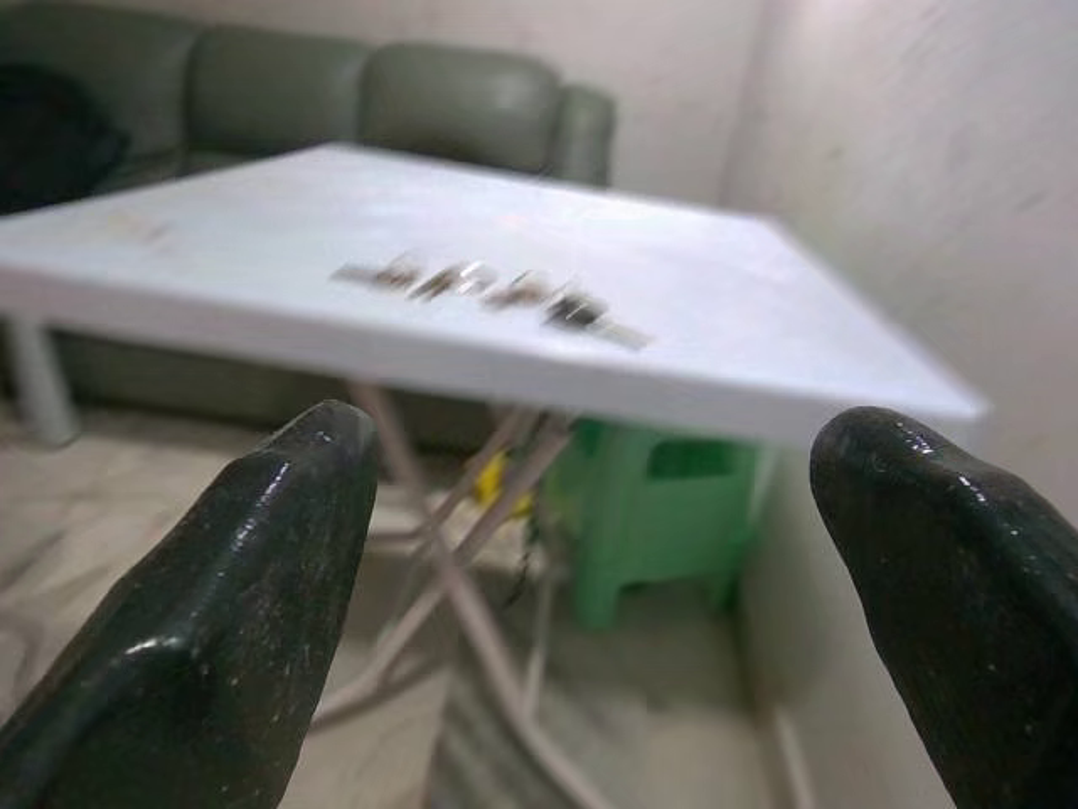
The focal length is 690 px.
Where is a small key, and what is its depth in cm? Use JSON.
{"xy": [578, 312], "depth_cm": 51.3}
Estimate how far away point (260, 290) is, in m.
0.49
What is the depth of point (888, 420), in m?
0.09
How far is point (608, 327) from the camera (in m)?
0.51
